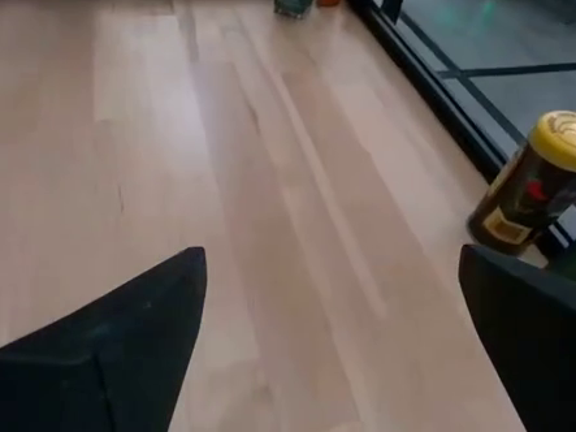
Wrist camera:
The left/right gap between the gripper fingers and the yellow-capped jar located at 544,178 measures 15.7 cm right.
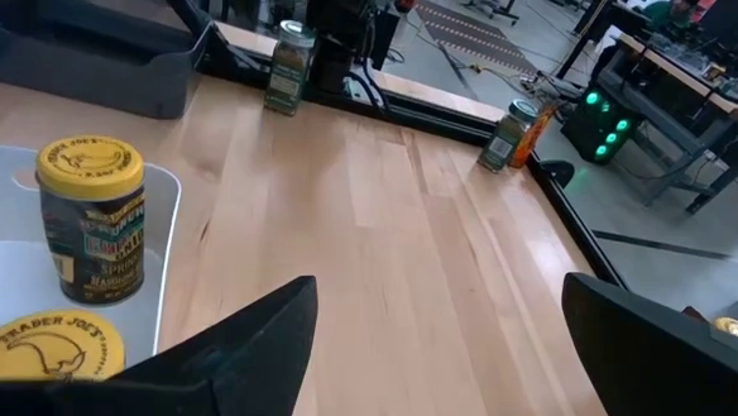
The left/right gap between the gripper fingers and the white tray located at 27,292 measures 25.5 cm left.
